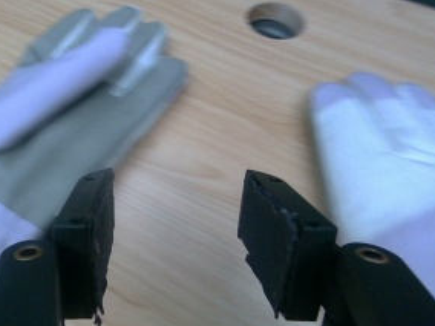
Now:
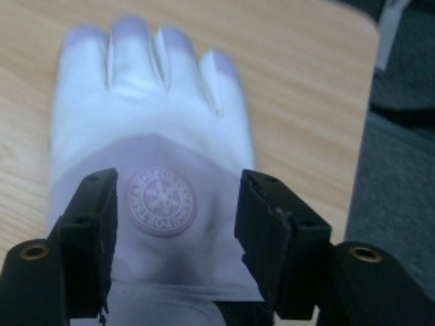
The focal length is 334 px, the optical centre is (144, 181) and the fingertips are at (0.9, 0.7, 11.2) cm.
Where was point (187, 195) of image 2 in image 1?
out of view
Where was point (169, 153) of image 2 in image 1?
out of view
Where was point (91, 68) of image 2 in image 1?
[363, 129]
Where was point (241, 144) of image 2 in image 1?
out of view
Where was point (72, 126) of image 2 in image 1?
[367, 187]
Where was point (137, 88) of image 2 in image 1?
[428, 154]
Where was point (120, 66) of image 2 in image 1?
[397, 130]
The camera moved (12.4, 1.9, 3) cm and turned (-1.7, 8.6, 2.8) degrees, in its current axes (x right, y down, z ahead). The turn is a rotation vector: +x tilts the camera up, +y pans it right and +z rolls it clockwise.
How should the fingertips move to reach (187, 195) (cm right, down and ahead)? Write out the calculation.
Match in image 1: out of view, so can't triangulate
Depth: about 14.2 cm
Right of the camera = (x - centre x) * depth / focal length = (187 - 144) * 14.2 / 334 = 1.8 cm
Down from the camera = (y - centre y) * depth / focal length = (195 - 181) * 14.2 / 334 = 0.6 cm
Offset = (right, down, depth) - fingertips = (1.8, 0.6, 14.2) - (0.9, 0.7, 11.2) = (0.9, -0.1, 3.0) cm
Between the fingers? no
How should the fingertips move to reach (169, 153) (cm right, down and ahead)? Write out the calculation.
Match in image 1: out of view, so can't triangulate
Depth: about 15.0 cm
Right of the camera = (x - centre x) * depth / focal length = (169 - 144) * 15.0 / 334 = 1.1 cm
Down from the camera = (y - centre y) * depth / focal length = (153 - 181) * 15.0 / 334 = -1.3 cm
Offset = (right, down, depth) - fingertips = (1.1, -1.3, 15.0) - (0.9, 0.7, 11.2) = (0.2, -2.0, 3.8) cm
Between the fingers? no
